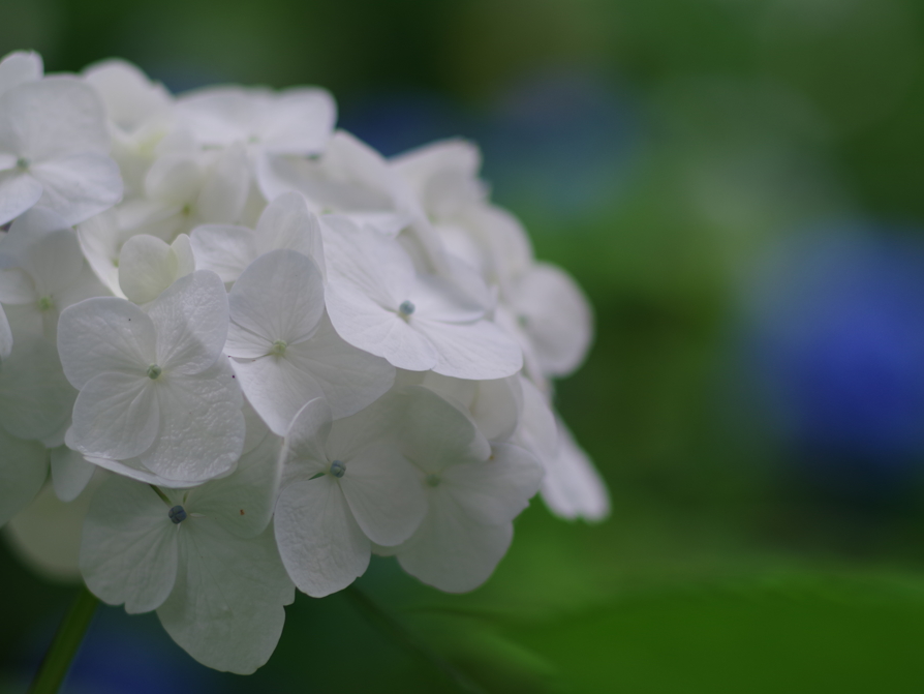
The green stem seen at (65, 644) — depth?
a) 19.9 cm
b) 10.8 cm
a) 19.9 cm

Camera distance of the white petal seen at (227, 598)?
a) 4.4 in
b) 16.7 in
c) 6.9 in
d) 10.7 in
c) 6.9 in

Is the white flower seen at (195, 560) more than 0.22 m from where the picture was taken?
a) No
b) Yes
a) No

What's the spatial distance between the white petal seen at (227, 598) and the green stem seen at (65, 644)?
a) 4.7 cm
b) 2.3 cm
a) 4.7 cm

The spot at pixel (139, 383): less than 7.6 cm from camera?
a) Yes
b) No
b) No

